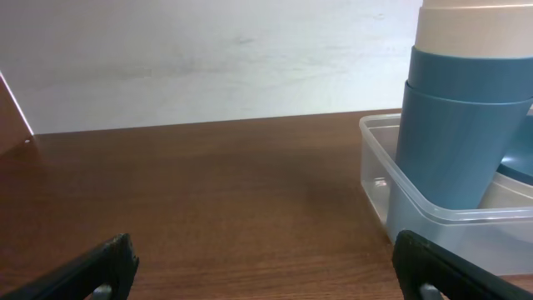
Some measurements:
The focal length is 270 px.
Along the approach direction, how far is the container at pixel (485,234) past the fingertips? Measure in centimetres. A rough figure will do. Spell it out. Answer: Nine centimetres.
Relative to my gripper, is the container at pixel (485,234) on the left or the right? Answer: Right.
